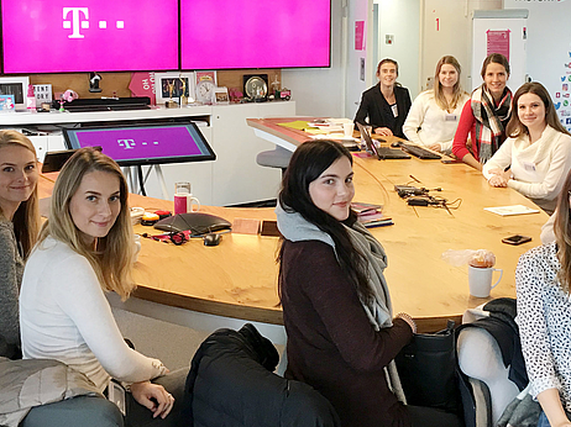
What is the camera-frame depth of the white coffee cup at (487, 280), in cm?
305.3
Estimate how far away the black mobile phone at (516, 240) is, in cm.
383.6
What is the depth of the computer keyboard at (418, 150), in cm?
630.9
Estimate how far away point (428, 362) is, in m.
2.77
